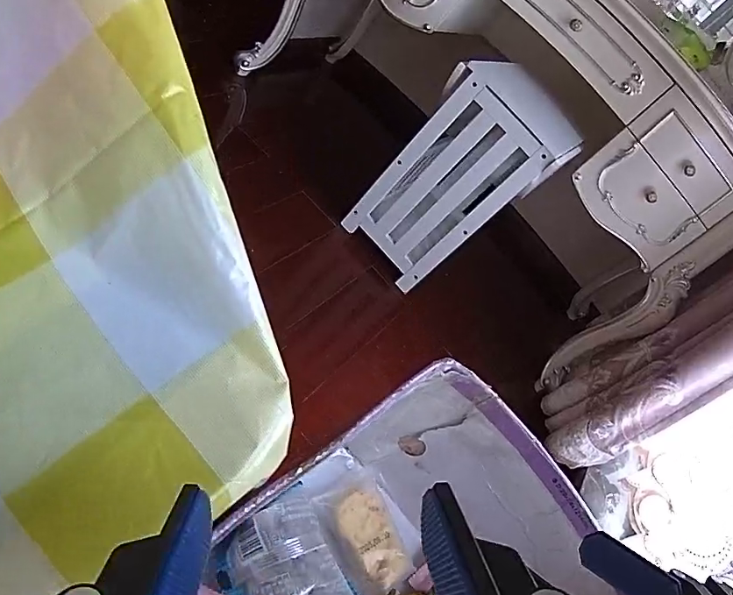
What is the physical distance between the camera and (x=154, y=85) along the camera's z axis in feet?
0.50

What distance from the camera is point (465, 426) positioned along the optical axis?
0.30m

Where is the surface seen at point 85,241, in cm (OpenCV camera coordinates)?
(-9.2, -2.1, 16.1)

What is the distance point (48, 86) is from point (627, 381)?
117.6cm

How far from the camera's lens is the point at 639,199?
1050mm

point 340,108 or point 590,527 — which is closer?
point 590,527

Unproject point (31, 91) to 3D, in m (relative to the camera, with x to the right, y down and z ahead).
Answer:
(-0.111, -0.074, 0.149)

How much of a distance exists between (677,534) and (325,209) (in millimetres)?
1035

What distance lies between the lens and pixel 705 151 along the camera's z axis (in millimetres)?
934

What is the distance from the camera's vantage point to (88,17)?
0.14 metres

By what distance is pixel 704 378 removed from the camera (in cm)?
92.7

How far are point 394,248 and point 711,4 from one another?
3.91 m

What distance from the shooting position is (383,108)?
1721 millimetres

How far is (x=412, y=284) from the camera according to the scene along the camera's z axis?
123.4 cm

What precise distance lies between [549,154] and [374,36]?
98.8 cm

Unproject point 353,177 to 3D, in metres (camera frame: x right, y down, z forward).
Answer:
(-0.030, -0.320, 1.414)

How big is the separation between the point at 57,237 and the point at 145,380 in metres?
0.06

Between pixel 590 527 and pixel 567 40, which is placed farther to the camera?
pixel 567 40

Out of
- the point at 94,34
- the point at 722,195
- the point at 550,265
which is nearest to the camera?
the point at 94,34

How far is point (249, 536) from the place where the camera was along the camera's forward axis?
0.25 metres

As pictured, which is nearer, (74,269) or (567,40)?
(74,269)

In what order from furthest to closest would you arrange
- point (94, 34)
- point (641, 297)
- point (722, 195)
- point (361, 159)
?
1. point (361, 159)
2. point (641, 297)
3. point (722, 195)
4. point (94, 34)

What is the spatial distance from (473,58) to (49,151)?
5.305 feet
